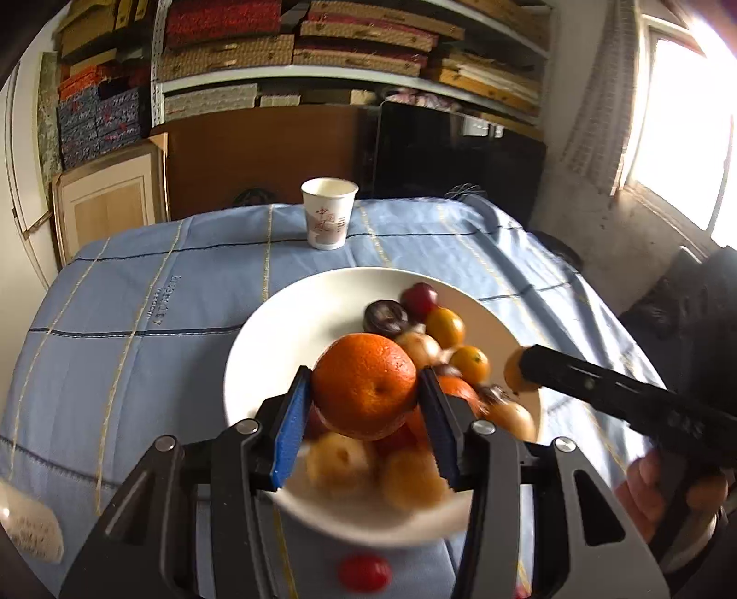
Question: The big orange: how wide? Tell me briefly.
Answer: Best guess: 4.2 centimetres.

Question: From the camera's point of view, which is nearer: the big orange or the white bowl? Tell me briefly.
Answer: Closer: the big orange

